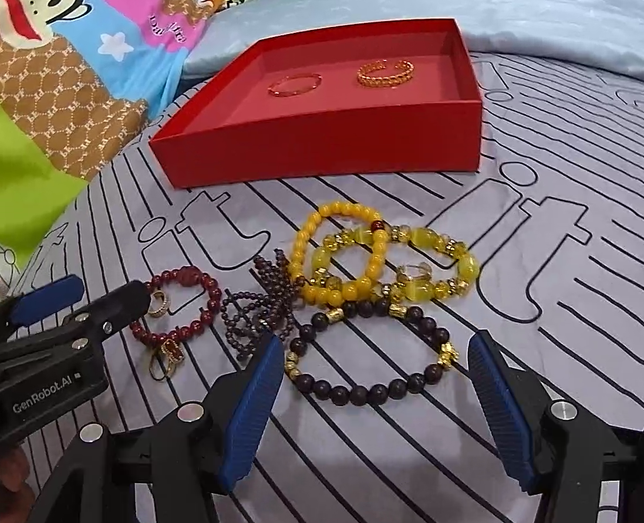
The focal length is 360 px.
At what distance from the camera does the blue blanket at (x=579, y=20) appear? Use a full sentence.
The range from the camera to the blue blanket at (x=579, y=20) is 339 mm.
Tell me how far into the scene the red box at (x=314, y=155) sits, measured from the camera. Use a full sentence.
The depth of the red box at (x=314, y=155) is 230 mm.
How far is the point at (x=592, y=118) from where the picture was taken? Use a full sentence.
From where the picture was taken, the point at (x=592, y=118) is about 227 mm away.
